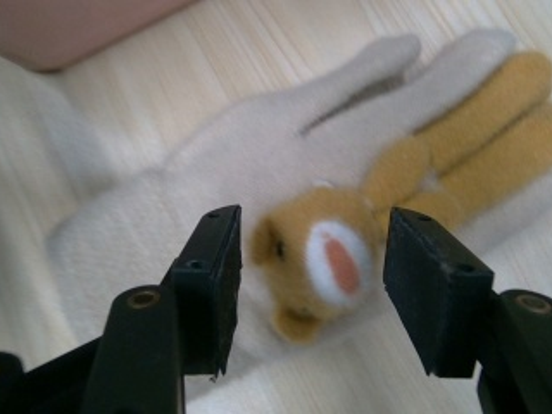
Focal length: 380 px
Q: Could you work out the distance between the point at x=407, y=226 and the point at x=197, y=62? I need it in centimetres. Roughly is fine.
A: roughly 14 centimetres
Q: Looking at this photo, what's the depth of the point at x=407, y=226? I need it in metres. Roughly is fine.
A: Estimated at 0.09 metres.
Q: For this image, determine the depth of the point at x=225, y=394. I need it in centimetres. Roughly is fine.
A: It's roughly 16 centimetres from the lens.
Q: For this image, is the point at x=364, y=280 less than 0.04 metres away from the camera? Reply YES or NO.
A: NO.
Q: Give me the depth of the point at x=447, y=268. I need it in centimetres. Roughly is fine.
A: Around 7 centimetres.
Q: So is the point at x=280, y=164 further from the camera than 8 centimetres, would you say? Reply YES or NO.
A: YES.
